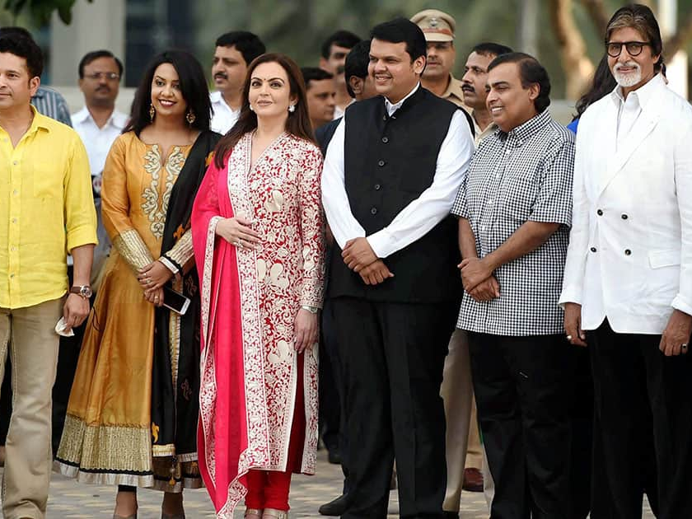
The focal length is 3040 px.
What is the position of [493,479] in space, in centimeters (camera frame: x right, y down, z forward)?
(61, 92, 1269)

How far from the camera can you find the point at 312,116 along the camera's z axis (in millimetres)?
17280

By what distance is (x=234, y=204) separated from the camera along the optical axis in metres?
12.7

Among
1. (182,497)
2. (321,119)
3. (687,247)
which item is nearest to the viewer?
(687,247)

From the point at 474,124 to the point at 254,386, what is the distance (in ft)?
8.28

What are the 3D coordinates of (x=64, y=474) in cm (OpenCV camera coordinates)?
(-120, 92, 1299)

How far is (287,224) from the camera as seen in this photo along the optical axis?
12.7m

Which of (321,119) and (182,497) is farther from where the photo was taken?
(321,119)

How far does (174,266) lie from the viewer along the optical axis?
42.2 feet

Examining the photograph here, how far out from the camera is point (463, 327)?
12270mm

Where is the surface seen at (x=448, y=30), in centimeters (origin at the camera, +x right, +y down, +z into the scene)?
(53, -118, 1561)

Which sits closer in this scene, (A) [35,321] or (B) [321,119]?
(A) [35,321]

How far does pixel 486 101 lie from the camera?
43.1 ft

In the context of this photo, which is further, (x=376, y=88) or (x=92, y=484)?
(x=92, y=484)

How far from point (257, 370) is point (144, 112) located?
1.40 meters

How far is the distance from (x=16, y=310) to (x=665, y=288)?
2792 mm

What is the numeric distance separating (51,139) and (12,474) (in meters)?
1.40

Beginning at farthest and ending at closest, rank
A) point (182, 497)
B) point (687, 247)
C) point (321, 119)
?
point (321, 119), point (182, 497), point (687, 247)

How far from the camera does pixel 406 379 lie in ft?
40.7

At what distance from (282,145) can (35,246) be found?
117 cm

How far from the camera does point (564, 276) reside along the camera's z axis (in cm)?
1177

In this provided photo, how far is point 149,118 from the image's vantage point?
43.5ft

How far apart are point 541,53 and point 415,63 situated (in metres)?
64.9
